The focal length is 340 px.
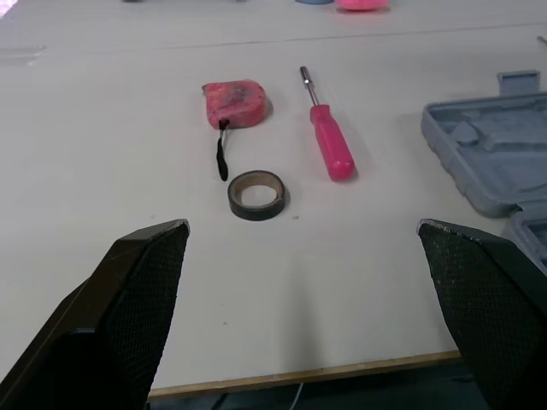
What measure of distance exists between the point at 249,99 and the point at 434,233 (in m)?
0.25

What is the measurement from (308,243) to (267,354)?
7.4 cm

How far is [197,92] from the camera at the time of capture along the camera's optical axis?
0.34 metres

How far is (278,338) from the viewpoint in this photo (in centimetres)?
17.8

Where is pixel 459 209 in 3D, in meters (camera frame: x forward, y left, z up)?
(0.233, -0.131, -0.004)

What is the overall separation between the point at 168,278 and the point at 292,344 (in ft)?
0.37

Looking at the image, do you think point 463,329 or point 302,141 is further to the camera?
point 302,141

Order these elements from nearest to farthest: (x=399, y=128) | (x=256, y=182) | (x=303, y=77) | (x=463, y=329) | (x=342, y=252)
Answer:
(x=463, y=329), (x=342, y=252), (x=256, y=182), (x=399, y=128), (x=303, y=77)

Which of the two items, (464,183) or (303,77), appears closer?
(464,183)

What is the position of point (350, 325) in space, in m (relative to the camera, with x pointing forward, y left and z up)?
(0.183, -0.042, -0.067)

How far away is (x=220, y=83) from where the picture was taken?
1.075 ft

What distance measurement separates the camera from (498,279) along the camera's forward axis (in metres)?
0.07

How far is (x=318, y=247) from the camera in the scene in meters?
0.22

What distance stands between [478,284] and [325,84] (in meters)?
0.32

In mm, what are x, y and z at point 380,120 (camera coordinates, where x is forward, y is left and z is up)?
(308, -99, 79)

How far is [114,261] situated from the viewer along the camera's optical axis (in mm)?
69

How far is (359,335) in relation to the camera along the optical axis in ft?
0.59

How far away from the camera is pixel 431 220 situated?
0.324ft

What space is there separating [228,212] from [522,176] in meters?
0.22

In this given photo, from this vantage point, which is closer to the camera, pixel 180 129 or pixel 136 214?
pixel 136 214

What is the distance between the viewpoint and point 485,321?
0.232 ft

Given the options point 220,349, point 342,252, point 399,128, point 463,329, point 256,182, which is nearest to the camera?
point 463,329
